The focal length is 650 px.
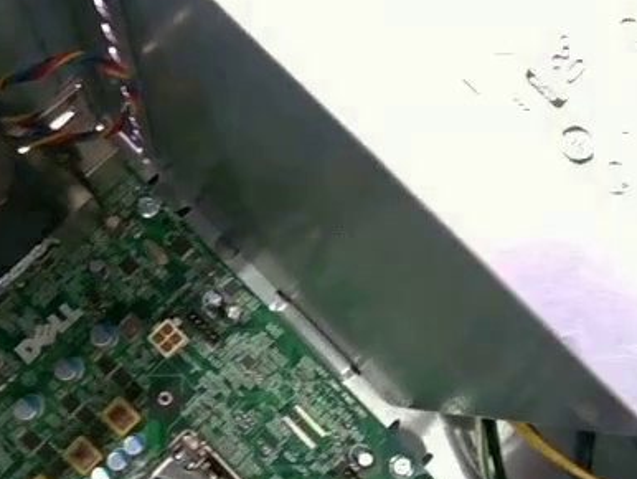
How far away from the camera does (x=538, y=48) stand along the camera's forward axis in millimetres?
116

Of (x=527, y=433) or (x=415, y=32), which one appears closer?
(x=415, y=32)

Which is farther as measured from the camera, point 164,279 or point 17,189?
point 164,279

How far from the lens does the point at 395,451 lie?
0.238m

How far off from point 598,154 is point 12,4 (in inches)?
5.25

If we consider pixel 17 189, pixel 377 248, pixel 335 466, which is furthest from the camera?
pixel 335 466

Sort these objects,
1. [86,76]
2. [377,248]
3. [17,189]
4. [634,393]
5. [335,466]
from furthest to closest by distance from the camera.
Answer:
[335,466], [86,76], [17,189], [377,248], [634,393]

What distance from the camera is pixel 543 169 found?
112 mm

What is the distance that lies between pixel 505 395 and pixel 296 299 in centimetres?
10.9

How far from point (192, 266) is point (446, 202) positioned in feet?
0.492

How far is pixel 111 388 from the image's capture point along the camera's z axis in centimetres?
22.6

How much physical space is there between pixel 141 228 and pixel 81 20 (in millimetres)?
89

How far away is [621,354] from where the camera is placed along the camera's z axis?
107 millimetres

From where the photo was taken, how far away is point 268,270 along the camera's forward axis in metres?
0.239

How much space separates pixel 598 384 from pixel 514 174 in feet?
0.118

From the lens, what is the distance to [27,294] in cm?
22.8

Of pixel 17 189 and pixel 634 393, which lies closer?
pixel 634 393

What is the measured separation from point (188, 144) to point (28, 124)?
0.050 m

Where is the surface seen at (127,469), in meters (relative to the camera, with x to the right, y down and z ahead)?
(-0.067, 0.081, 0.220)

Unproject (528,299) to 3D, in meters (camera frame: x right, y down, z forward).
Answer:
(0.033, 0.010, 0.107)

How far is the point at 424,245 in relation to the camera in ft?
0.389

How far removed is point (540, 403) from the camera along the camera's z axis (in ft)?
0.435

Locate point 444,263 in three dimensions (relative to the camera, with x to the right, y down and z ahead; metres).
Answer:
(0.022, 0.004, 0.118)
